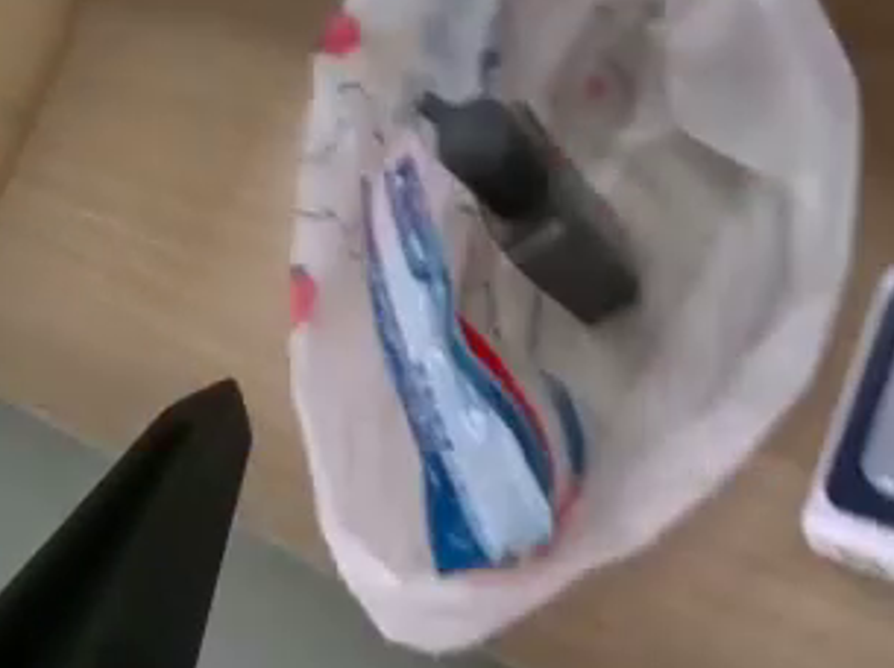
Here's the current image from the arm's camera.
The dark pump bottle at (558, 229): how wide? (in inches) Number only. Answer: 1.6
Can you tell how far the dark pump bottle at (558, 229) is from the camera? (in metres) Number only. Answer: 0.395
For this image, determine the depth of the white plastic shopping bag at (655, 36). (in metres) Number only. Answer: 0.447
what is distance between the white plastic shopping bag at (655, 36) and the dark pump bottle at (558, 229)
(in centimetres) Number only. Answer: 12.5
